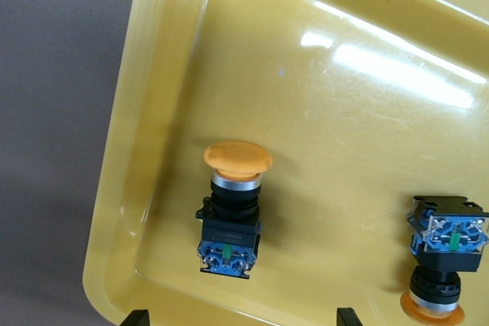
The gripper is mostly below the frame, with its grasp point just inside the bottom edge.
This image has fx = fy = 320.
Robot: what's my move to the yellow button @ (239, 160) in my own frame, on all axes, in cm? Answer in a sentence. Shift 0.2 cm to the left, 7.9 cm up and 1.9 cm forward.
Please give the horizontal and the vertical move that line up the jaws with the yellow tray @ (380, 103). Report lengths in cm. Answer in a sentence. The offset is 7.8 cm to the right and 11.2 cm up.
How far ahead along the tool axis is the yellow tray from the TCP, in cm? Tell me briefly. Approximately 3.2 cm.
